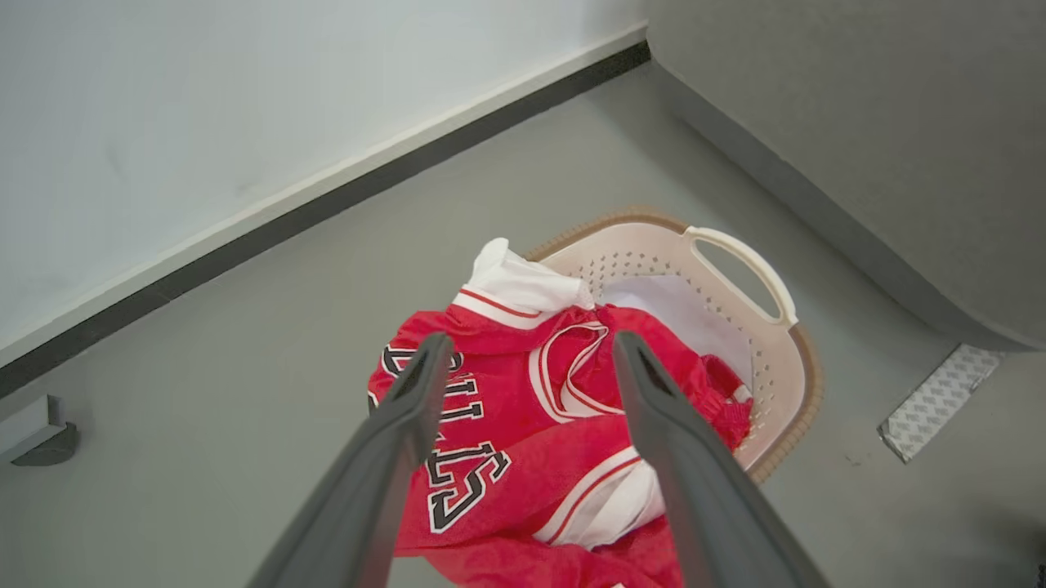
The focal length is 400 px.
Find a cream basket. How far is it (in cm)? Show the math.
Location: (768, 360)
Endpoints: (605, 218), (811, 419)
Size in the image = sqrt((811 - 605)^2 + (419 - 218)^2) = 288 px
True size: about 22.7 cm
Distance = focal length * true size / size in the image = 400 * 22.7 / 288 = 31.5 cm
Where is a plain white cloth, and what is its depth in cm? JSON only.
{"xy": [678, 310], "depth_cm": 41.0}
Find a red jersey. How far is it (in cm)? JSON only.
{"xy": [507, 408], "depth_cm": 33.3}
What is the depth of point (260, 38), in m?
0.393
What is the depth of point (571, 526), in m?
0.286
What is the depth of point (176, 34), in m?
0.353
